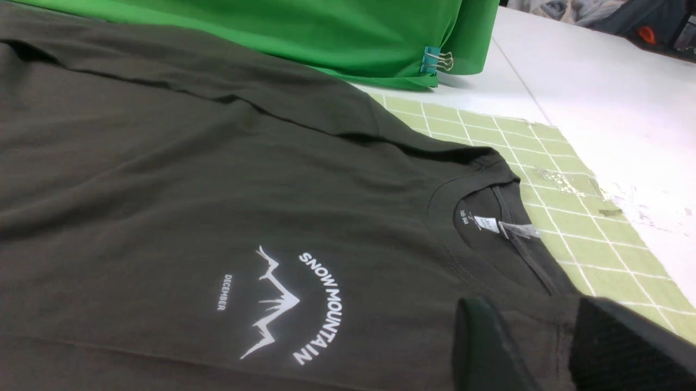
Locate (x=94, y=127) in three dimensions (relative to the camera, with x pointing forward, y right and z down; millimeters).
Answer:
(419, -223, -65)

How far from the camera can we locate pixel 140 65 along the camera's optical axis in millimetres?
525

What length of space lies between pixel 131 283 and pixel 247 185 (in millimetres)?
132

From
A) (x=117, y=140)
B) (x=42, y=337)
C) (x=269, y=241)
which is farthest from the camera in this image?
(x=117, y=140)

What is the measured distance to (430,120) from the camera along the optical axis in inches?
23.76

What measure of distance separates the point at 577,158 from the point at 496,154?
15.8 cm

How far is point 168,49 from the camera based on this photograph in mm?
548

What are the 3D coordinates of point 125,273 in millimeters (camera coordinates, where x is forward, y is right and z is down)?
(302, -142, 42)

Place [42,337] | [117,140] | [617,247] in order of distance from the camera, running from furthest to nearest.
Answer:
[617,247] → [117,140] → [42,337]

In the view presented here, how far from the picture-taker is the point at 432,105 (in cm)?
65.0

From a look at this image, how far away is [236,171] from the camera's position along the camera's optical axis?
0.415 meters

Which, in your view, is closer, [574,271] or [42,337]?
[42,337]

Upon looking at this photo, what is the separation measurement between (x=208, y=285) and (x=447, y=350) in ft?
0.511

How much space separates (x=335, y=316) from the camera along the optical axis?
0.315 meters

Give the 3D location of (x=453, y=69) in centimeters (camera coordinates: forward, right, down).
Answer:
(70.2, 13.5, -19.2)

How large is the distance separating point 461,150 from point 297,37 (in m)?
0.282

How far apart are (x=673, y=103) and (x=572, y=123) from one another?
13.88 inches

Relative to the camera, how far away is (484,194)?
0.473 metres

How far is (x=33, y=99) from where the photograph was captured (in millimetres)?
433

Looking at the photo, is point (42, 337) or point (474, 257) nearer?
point (42, 337)

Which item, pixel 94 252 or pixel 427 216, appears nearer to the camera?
pixel 94 252

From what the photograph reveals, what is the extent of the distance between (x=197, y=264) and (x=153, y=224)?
0.156 feet

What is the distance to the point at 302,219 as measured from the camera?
38.6 cm
